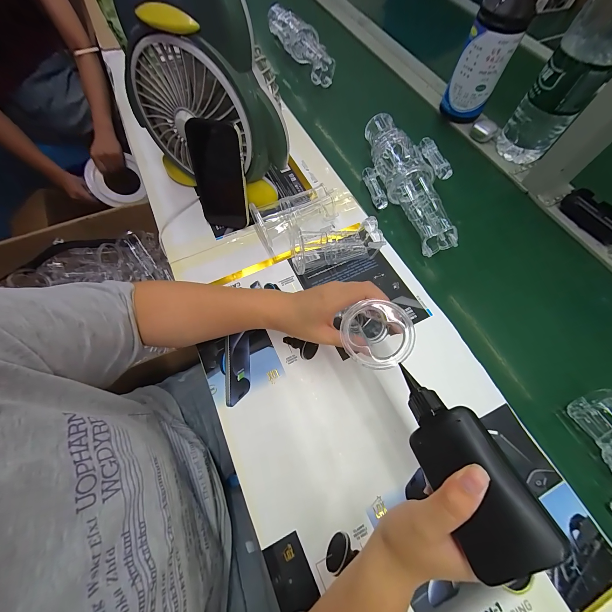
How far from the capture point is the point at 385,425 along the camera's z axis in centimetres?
33.2

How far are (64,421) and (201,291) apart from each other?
0.180m

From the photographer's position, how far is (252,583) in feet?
1.250

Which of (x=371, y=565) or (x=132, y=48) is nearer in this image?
(x=371, y=565)

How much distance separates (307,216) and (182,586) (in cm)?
45.4

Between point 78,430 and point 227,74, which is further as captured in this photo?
point 227,74

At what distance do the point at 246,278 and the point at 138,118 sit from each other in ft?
1.018

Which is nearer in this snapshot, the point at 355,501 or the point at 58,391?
the point at 58,391

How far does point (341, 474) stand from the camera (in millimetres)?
314

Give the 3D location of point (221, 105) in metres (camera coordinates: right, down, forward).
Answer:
(-0.108, -0.256, 0.348)

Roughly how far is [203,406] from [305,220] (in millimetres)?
351

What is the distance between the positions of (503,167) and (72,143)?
1.294m

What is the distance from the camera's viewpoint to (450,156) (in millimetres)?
595

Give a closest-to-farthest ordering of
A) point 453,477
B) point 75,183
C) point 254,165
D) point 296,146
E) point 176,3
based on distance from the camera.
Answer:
point 453,477 → point 176,3 → point 254,165 → point 296,146 → point 75,183

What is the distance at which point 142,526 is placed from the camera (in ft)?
0.765

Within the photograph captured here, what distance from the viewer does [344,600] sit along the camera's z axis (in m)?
0.216

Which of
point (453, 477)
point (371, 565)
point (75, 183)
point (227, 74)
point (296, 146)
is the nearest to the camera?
point (453, 477)

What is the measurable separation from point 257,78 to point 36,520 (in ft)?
1.554

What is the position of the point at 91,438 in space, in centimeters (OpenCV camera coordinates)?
(-18.2, 11.3, 23.1)

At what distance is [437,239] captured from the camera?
0.433m

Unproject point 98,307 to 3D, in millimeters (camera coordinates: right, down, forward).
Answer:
(-230, 1, 301)

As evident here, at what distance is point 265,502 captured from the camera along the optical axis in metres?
0.304

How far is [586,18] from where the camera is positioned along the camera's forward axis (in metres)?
0.376
